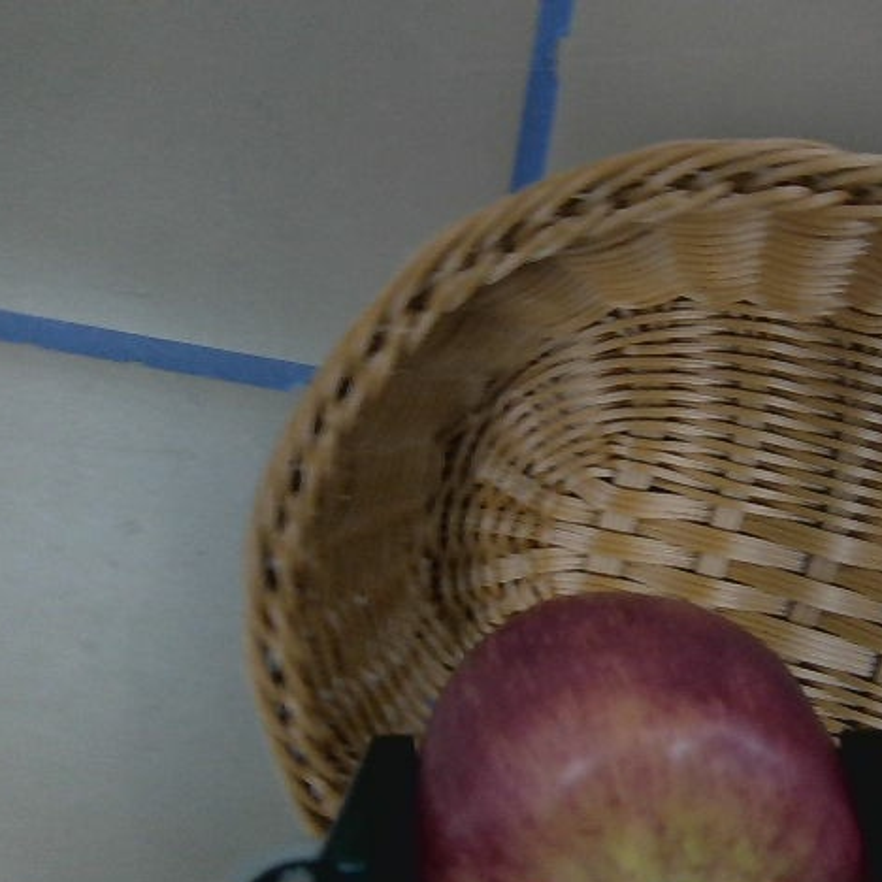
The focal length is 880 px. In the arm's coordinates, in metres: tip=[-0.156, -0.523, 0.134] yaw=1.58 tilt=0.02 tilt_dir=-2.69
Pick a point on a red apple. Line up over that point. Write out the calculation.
Red apple: pixel (624, 752)
Spot straight below the gripper: (601, 597)
Gap right in the image ≈ -0.002 m
Gap up in the image ≈ 0.021 m (measured parallel to the ground, though from here the point appears below the landing spot)
Image right, in the arm's axes = (cos(yaw), sin(yaw)) = (cos(1.58), sin(1.58)) = (-0.009, 1.000)
Image up, in the arm's axes = (-sin(yaw), cos(yaw)) = (-1.000, -0.009)
Move = gap right · image right + gap up · image up = -0.002 · (-0.009, 1.000) + 0.021 · (-1.000, -0.009) = (-0.021, -0.002) m
Goal = tip + move = (-0.156, -0.523) + (-0.021, -0.002) = (-0.177, -0.525) m
Distance to move = √((-0.021)² + (-0.002)²) = 0.021 m
Lined up already (within 0.02 m)? 0.021 ≥ 0.02, so no
